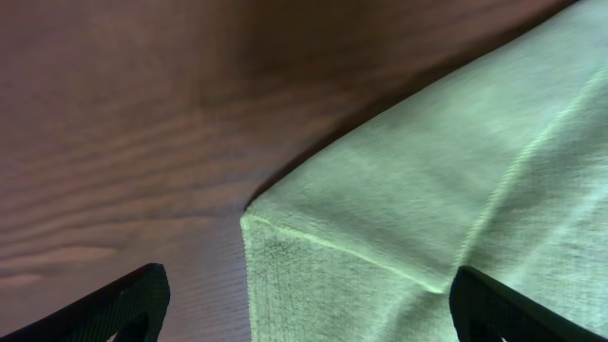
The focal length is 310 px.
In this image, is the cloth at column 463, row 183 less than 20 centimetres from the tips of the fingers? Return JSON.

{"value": true}

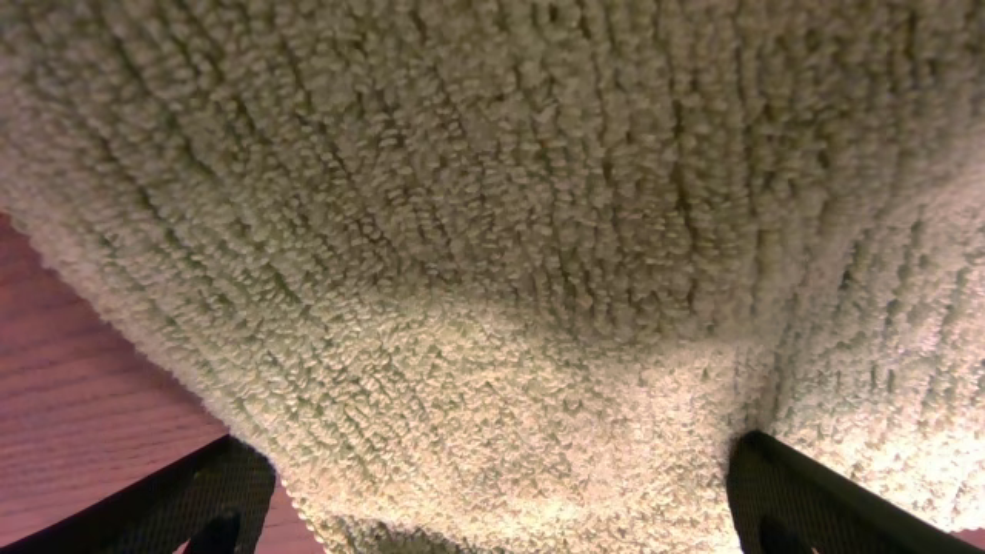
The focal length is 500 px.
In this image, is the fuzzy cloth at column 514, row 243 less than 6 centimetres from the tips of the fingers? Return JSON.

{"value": true}

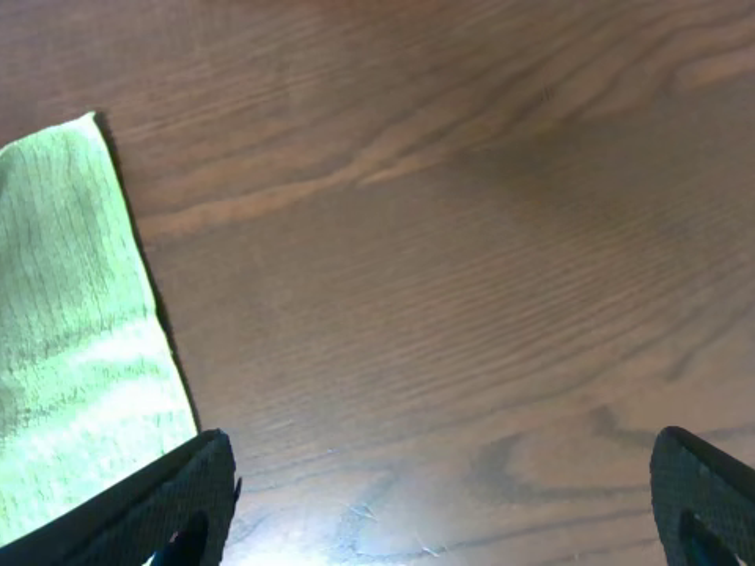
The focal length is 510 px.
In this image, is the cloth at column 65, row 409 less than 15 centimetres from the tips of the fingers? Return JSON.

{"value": false}

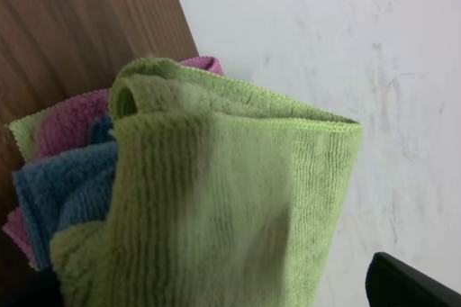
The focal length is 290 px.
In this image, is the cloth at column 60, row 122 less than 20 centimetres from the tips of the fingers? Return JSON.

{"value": true}

